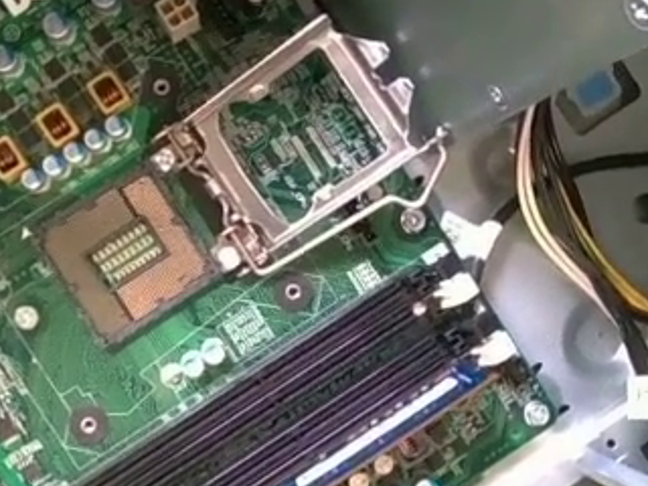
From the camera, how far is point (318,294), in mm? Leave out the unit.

251

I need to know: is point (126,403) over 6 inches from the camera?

yes

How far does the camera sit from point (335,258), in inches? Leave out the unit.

9.9

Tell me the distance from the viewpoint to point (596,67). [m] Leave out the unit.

0.150

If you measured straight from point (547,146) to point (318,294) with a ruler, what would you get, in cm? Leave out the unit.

8.3

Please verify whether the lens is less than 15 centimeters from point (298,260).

no

